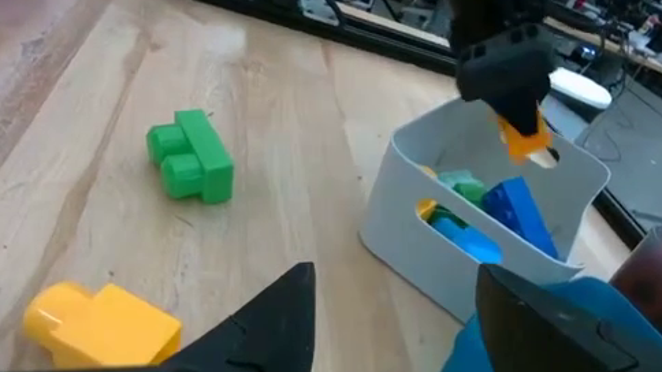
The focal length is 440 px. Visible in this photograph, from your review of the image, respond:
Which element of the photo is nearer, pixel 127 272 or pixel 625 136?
pixel 127 272

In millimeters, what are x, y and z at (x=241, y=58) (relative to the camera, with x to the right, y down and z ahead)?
(-91, -130, 466)

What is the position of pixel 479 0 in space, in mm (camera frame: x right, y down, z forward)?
(92, -114, 272)

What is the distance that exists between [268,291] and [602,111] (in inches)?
91.87

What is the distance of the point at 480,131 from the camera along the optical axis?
15.59 inches

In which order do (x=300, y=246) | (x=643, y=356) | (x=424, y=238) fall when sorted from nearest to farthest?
(x=643, y=356)
(x=424, y=238)
(x=300, y=246)

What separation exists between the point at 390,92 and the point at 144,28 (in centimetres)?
26.7

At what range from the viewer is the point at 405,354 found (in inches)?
9.69

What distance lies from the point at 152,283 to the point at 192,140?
0.312 feet

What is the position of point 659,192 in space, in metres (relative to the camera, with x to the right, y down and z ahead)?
(2.443, 0.043, 3.117)

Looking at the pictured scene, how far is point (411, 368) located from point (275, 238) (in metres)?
0.115

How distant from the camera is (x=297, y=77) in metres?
0.477

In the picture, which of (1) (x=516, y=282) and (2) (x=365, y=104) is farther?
(2) (x=365, y=104)

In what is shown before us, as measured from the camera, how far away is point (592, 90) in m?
2.042

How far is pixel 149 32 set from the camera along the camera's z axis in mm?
443

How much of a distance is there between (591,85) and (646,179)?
165.1 cm

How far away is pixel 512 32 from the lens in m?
0.237

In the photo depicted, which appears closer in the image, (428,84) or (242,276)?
(242,276)

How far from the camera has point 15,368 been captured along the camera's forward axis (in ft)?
0.601

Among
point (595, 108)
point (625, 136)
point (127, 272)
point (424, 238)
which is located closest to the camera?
point (127, 272)

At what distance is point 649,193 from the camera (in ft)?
9.967

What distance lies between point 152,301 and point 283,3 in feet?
1.484

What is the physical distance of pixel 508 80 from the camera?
0.241 m
